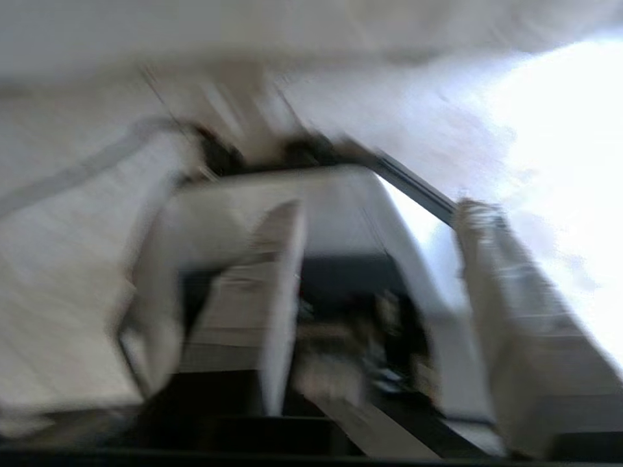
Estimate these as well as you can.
[INFO] the spot at (465,349) → the spot at (430,334) length (m): 0.044
[INFO] closer: the spot at (465,349) or the spot at (585,196): spot at (465,349)
[INFO] farther item, the spot at (430,334) vs the spot at (315,120): spot at (315,120)
[INFO] farthest of the spot at (306,180) and the spot at (450,129): spot at (450,129)
[INFO] depth of the spot at (180,277) (m): 0.537
